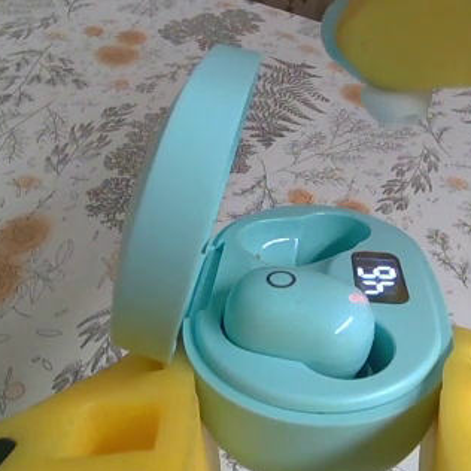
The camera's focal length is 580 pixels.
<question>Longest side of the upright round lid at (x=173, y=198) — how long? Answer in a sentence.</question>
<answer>In real life, the upright round lid at (x=173, y=198) is about 4.2 cm long.</answer>
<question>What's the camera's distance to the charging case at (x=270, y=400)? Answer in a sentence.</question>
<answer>Measured from the camera, the charging case at (x=270, y=400) is 7.1 cm away.</answer>
